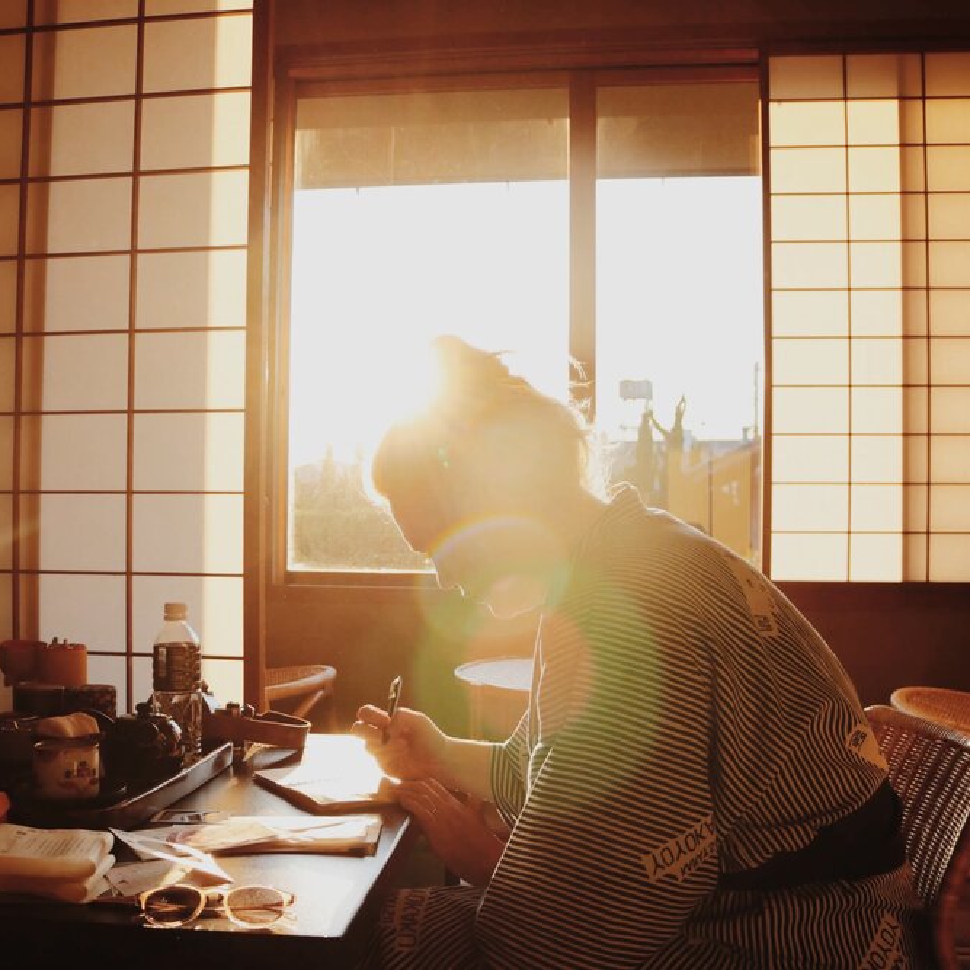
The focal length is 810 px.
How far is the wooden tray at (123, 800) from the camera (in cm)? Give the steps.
Edges: (11, 820), (232, 761)
Actual size ≈ 33.6 cm
Apparent size = √((232 − 11)² + (820 − 761)²) = 229 px
Distance = focal length × actual size ÷ apparent size = 810 × 33.6 ÷ 229 = 118.8 cm
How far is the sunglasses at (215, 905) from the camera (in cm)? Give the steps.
Edges: (136, 903), (293, 905)
Actual size ≈ 18.2 cm
Apparent size = √((293 − 136)² + (905 − 903)²) = 157 px
Distance = focal length × actual size ÷ apparent size = 810 × 18.2 ÷ 157 = 93.9 cm
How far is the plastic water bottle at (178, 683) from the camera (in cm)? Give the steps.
Edges: (174, 602), (185, 764)
Actual size ≈ 32.2 cm
Apparent size = √((185 − 174)² + (764 − 602)²) = 162 px
Distance = focal length × actual size ÷ apparent size = 810 × 32.2 ÷ 162 = 161.0 cm
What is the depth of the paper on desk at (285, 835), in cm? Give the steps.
Edges: (164, 835), (380, 835)
Actual size ≈ 31.2 cm
Apparent size = 380 − 164 = 216 px
Distance = focal length × actual size ÷ apparent size = 810 × 31.2 ÷ 216 = 117.0 cm
